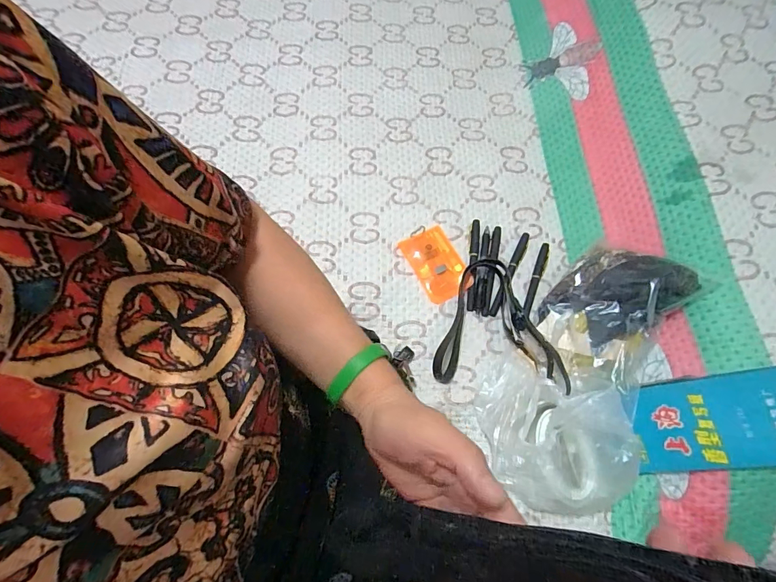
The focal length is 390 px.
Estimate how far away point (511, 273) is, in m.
0.565
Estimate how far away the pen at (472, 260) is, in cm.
57.3
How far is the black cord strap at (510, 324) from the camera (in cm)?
52.8
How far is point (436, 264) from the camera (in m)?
0.565
